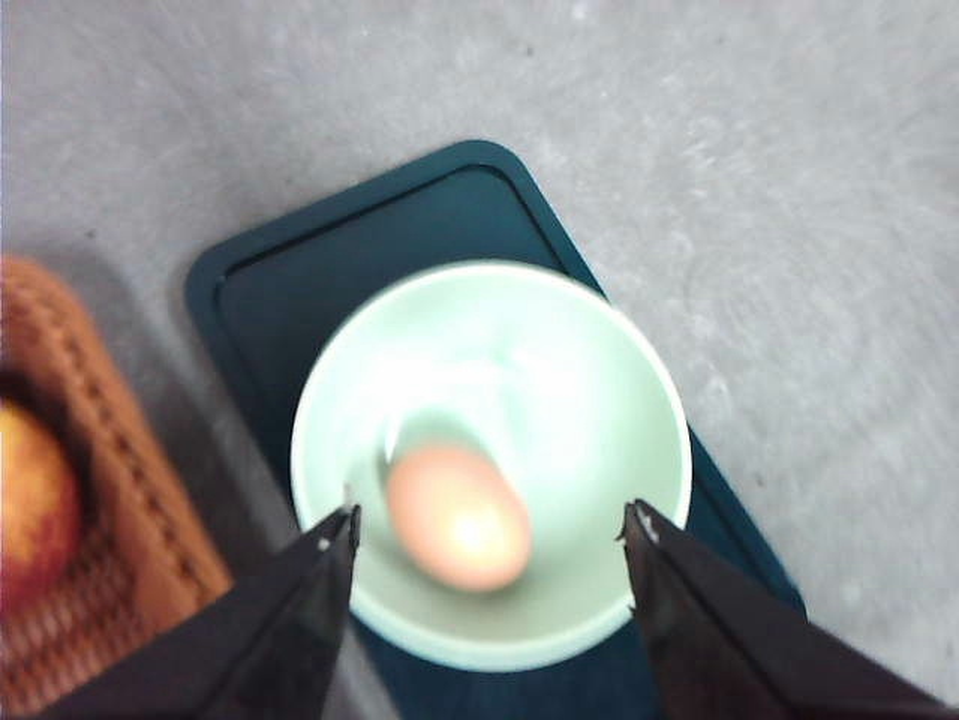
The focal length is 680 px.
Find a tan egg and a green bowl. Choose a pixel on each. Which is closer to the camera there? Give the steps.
Tan egg: at (457, 518), depth: about 25.4 cm
Green bowl: at (570, 407), depth: about 28.9 cm
Depths: 25.4 < 28.9
Closer to the camera: tan egg
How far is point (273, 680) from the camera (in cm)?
8.7
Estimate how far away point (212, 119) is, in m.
0.320
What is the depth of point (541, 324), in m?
0.279
